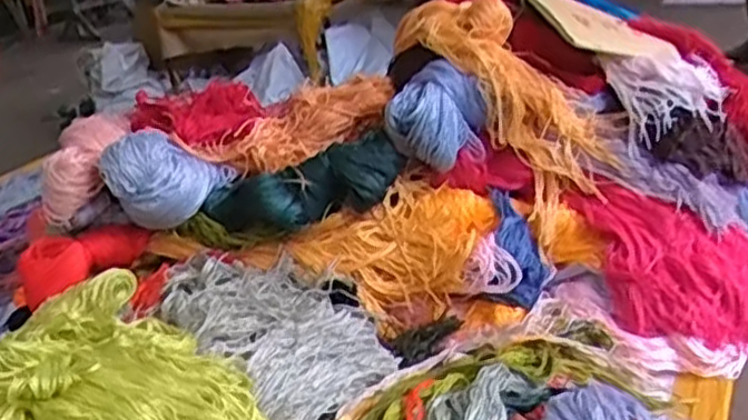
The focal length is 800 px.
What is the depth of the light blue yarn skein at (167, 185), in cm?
79.8
